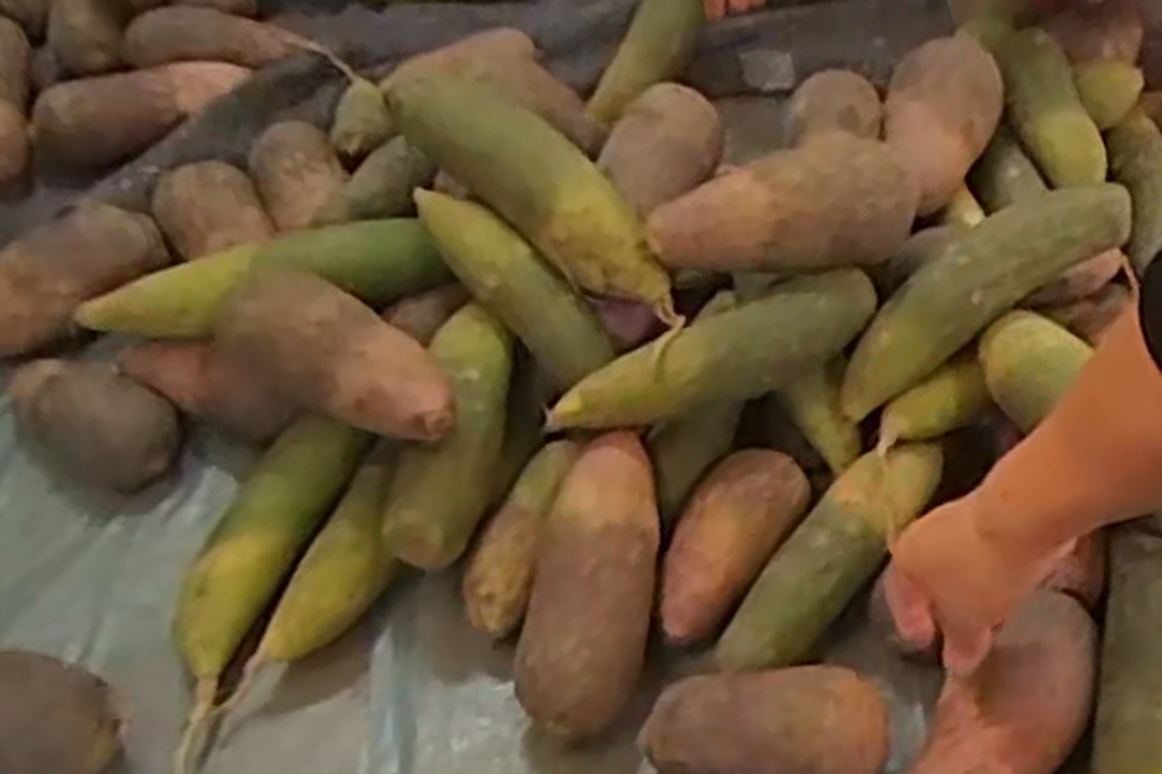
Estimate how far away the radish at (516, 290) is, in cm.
79.0
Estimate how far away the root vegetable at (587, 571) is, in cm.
70.2
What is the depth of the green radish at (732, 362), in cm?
74.4
